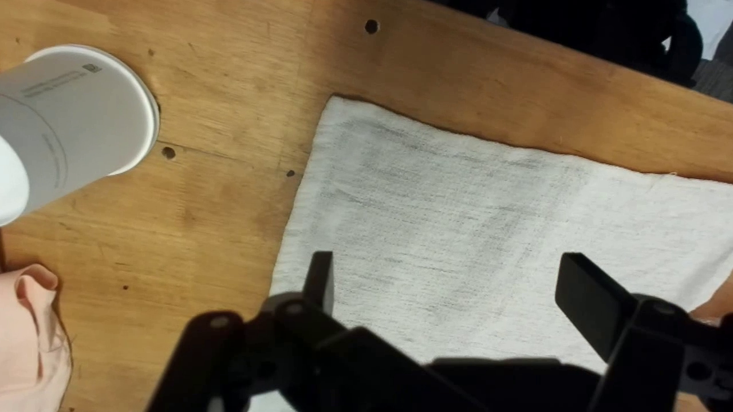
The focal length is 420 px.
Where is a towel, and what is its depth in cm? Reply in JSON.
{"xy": [458, 189], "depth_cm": 33.7}
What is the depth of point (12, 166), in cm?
19.0
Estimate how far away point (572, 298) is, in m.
0.149
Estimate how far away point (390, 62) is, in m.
0.292
